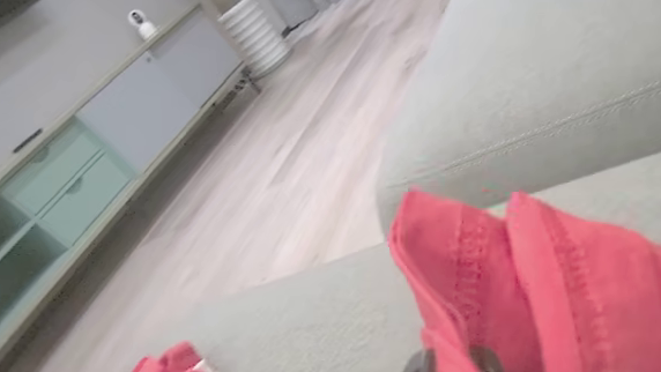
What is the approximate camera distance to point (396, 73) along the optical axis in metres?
2.114

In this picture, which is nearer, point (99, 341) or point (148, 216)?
point (99, 341)

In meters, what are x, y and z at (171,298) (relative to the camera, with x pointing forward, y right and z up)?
(1.792, -0.471, -0.340)

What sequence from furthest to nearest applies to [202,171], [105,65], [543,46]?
[105,65]
[202,171]
[543,46]

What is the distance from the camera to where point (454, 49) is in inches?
27.60

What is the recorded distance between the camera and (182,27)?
3058mm

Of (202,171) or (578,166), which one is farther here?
(202,171)

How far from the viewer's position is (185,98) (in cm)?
292.9

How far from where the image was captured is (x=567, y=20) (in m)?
0.551

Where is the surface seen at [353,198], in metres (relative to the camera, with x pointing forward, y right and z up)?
(1.519, 0.059, -0.031)

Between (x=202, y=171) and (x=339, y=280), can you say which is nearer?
(x=339, y=280)

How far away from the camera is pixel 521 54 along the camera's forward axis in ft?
1.857

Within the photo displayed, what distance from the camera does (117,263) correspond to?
97.08 inches

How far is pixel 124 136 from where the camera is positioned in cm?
261.8

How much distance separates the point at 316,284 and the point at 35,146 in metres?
2.150

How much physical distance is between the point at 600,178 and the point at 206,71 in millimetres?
2901

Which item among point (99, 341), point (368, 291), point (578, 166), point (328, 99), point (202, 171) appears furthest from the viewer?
point (202, 171)

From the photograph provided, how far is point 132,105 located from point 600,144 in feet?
8.117

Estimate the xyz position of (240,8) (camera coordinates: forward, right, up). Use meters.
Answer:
(3.499, -0.451, 0.922)

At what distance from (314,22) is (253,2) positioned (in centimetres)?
53.6

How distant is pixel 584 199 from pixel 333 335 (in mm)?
176

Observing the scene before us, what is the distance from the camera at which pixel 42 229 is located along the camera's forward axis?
7.385 ft

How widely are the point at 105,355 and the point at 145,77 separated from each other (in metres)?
1.395
